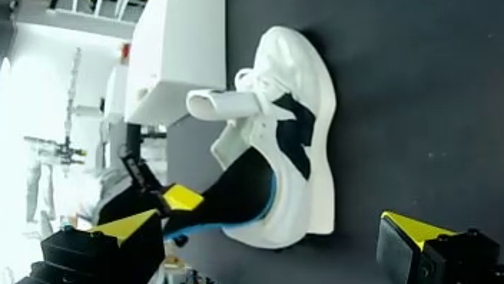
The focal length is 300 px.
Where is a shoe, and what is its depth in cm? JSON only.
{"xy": [281, 105], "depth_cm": 35.4}
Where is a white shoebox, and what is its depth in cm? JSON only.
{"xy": [179, 33], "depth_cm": 56.6}
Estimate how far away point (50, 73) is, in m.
3.873
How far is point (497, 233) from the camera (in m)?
0.193
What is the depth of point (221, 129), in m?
0.607
